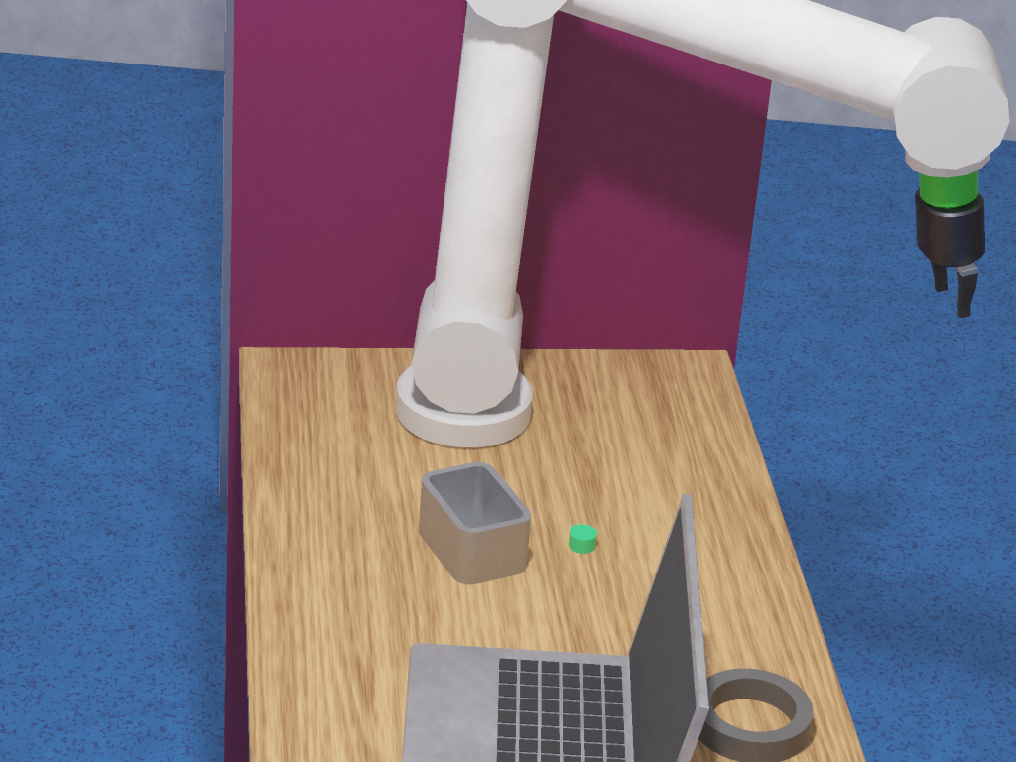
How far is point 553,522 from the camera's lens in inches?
101.81

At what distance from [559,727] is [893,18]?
11.270ft

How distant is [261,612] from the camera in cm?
242.6

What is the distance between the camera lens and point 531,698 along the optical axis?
91.52 inches

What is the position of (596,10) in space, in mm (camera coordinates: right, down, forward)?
(84, -349, 2464)

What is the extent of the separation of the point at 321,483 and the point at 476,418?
0.177 m

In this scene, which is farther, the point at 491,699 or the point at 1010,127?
the point at 1010,127

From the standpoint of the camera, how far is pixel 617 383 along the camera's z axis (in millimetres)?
2823

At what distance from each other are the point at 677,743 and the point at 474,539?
42.9cm

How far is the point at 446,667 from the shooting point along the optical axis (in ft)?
7.725

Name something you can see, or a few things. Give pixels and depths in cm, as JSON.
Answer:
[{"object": "bin", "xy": [474, 523], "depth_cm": 257.0}]

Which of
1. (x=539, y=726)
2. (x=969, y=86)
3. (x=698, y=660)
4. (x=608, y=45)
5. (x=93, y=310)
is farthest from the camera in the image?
(x=93, y=310)

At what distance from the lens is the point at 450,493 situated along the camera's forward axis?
8.384 ft

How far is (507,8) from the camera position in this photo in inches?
96.34

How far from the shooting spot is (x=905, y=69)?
247.7cm

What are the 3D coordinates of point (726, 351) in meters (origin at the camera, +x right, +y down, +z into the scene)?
(0.242, -0.032, 2.897)

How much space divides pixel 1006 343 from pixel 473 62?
2.529 metres

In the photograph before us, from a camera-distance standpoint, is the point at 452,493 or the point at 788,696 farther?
the point at 452,493
